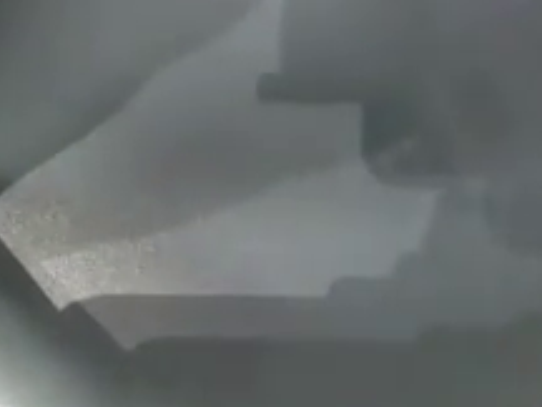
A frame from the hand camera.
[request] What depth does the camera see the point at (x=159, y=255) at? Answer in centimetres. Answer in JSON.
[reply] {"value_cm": 14.7}
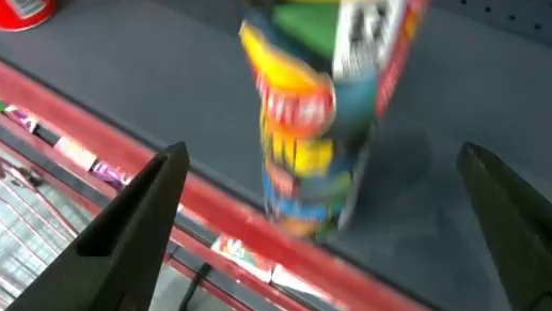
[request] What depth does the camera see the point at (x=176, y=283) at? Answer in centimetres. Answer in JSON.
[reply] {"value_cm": 111.6}
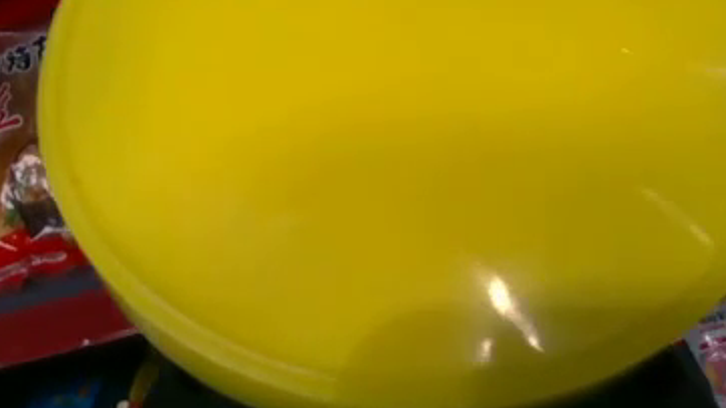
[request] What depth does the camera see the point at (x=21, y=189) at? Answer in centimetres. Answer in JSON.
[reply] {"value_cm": 48.3}
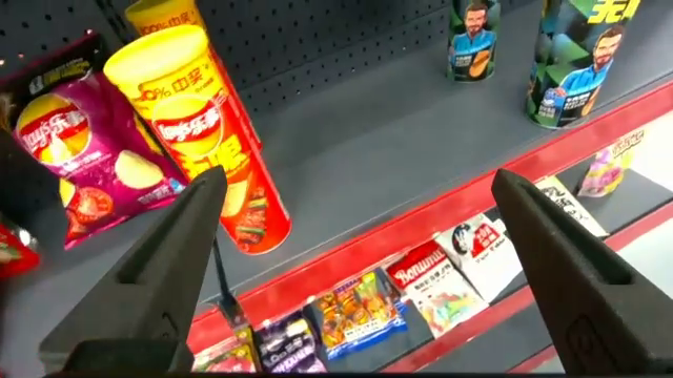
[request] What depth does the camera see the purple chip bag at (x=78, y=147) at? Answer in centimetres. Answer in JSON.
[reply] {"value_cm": 38.6}
